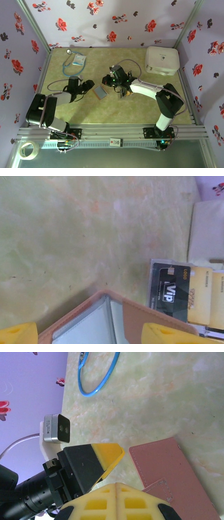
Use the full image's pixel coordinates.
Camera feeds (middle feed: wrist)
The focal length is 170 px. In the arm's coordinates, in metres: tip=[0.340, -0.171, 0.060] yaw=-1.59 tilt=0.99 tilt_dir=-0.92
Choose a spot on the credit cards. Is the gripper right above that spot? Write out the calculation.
Credit cards: pixel (194, 299)
Going straight down, the gripper lands at: (39, 307)
Gap right in the picture ≈ 0.238 m
Gap up in the picture ≈ -0.013 m, ignoring height (the point only appears above the landing spot because of the viewpoint)
Picture right, in the arm's axes = (cos(yaw), sin(yaw)) = (cos(-1.59), sin(-1.59)) = (-0.019, -1.000)
Picture up, in the arm's axes = (-sin(yaw), cos(yaw)) = (1.000, -0.019)
Move = gap right × picture right + gap up × picture up = 0.238 × (-0.019, -1.000) + (-0.013) × (1.000, -0.019) = (-0.018, -0.238) m
New position = tip + move = (0.340, -0.171) + (-0.018, -0.238) = (0.322, -0.409) m
Length of the move = √((-0.018)² + (-0.238)²) = 0.239 m
Lined up (within 0.02 m)? 0.239 ≥ 0.02, so no
